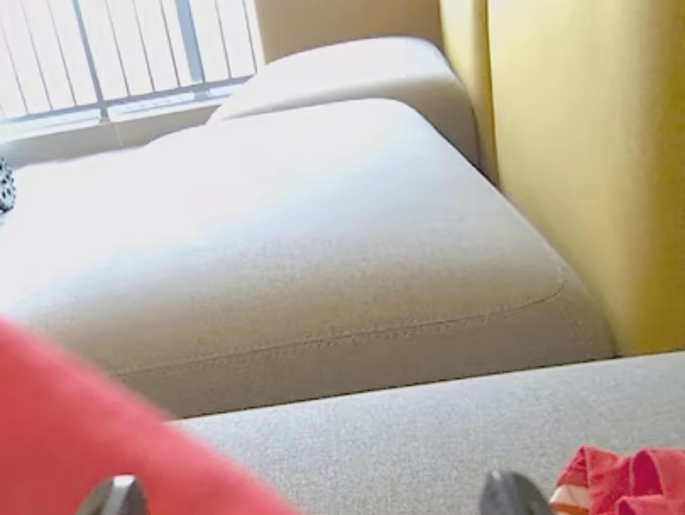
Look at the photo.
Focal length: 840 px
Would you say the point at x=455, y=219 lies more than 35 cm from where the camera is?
yep

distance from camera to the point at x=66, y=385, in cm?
about 15.1 cm

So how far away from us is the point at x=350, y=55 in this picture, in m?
about 2.289 m

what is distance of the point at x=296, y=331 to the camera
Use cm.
about 66.2 cm

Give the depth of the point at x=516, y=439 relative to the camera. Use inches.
about 15.0 in

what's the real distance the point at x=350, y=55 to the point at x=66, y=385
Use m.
about 2.207 m

